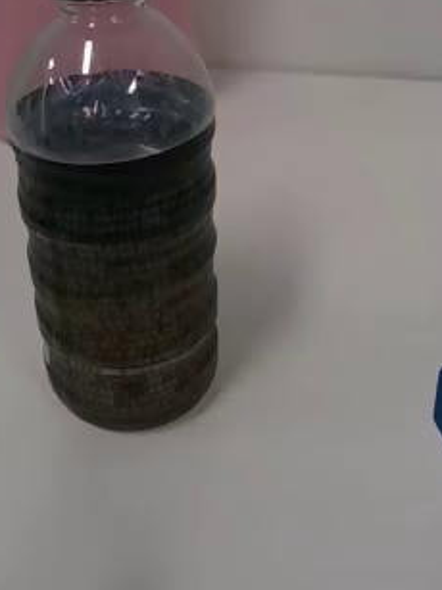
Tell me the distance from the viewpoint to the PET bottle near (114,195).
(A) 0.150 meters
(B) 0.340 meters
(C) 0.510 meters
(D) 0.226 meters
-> D
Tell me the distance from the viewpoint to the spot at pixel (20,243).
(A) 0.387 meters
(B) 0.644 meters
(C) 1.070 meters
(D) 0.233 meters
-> A
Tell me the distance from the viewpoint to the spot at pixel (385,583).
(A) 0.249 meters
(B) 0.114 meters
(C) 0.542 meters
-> A
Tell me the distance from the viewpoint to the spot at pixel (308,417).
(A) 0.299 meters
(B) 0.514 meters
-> A
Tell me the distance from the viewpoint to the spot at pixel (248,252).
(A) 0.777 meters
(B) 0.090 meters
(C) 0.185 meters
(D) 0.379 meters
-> D
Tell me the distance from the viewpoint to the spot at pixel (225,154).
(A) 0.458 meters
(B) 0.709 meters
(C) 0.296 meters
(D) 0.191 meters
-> A
